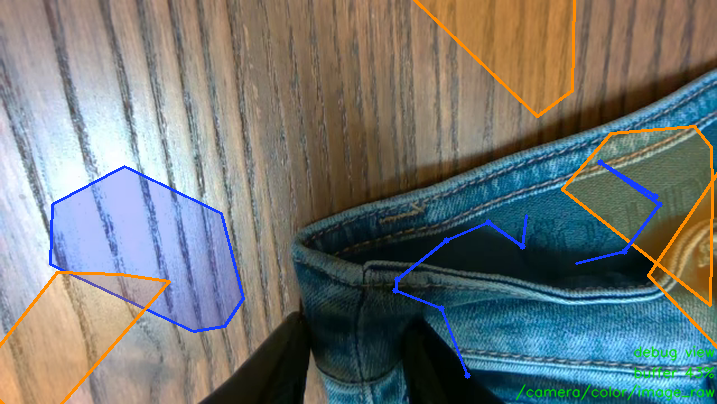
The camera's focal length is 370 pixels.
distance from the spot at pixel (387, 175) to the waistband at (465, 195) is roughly 1.9 cm
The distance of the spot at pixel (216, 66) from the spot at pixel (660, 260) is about 11.9 cm.
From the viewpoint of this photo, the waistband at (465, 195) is 8.8 cm away.
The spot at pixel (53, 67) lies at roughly 7.5 cm from the camera.
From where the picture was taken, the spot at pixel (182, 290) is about 9.3 cm away.
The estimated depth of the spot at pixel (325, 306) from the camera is 8.5 cm.
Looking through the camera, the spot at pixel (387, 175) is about 8.9 cm away.
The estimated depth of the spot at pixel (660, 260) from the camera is 9.4 cm.
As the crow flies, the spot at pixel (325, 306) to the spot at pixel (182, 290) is 3.8 cm.
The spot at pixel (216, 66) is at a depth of 7.8 cm.
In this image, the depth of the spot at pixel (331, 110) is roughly 8.3 cm.
